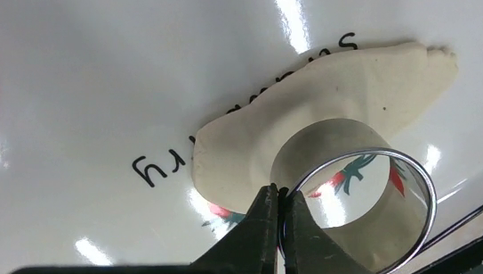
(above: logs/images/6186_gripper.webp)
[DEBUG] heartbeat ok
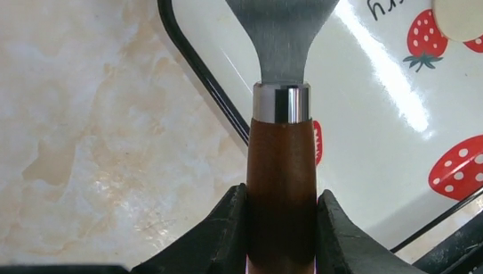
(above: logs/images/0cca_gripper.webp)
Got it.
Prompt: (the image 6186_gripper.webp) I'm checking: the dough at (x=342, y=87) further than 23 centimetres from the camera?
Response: no

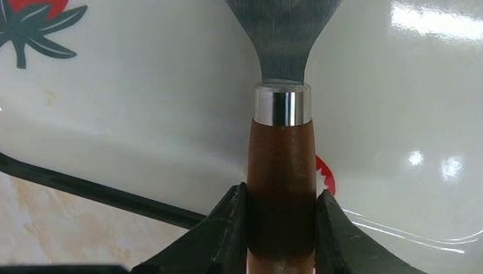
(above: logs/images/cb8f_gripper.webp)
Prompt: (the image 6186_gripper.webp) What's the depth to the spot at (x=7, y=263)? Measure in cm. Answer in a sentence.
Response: The spot at (x=7, y=263) sits about 17.0 centimetres away.

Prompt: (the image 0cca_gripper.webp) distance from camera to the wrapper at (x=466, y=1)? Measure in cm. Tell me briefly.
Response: Around 26.4 centimetres.

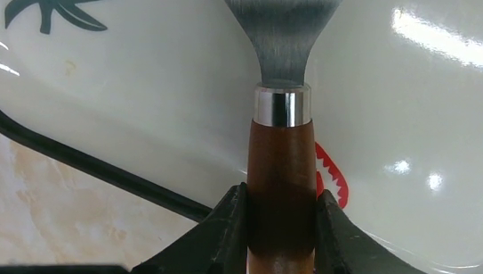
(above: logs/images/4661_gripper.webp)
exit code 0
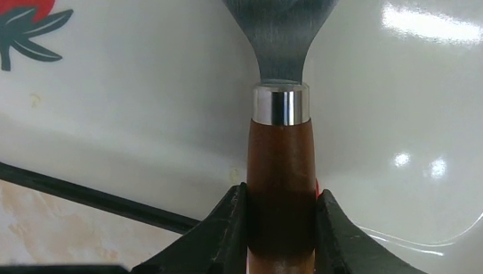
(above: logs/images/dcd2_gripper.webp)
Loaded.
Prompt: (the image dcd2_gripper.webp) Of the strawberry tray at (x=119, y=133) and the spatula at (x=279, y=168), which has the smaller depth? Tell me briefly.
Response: The spatula, it seems.

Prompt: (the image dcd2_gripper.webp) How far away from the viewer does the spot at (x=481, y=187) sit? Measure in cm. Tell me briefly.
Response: Roughly 14.5 centimetres.

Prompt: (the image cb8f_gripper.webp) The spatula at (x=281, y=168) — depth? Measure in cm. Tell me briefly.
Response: Estimated at 12.5 centimetres.

